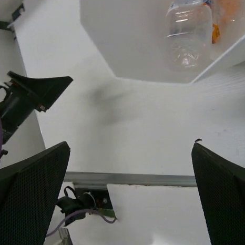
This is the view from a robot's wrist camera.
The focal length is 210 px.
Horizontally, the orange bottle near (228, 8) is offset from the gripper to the right.
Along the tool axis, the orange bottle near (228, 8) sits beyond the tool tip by 13 in.
